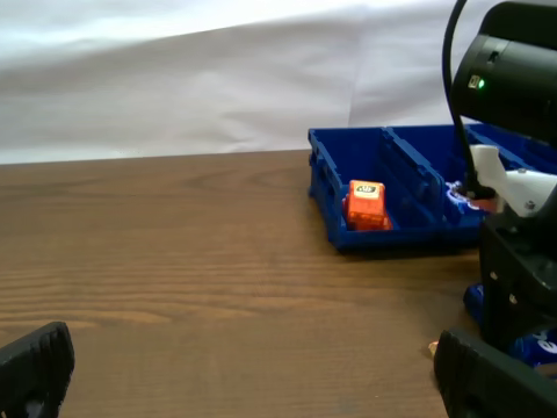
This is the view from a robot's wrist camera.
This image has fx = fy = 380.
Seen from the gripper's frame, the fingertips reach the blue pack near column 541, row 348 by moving 7.7 in right, 5.0 in down and 5.1 in forward.
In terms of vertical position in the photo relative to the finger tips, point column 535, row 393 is further down.
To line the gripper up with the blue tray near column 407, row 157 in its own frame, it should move 6.0 in right and 2.2 in down.
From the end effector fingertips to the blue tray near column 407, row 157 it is 14.2 in.
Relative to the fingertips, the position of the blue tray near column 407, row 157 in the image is higher.
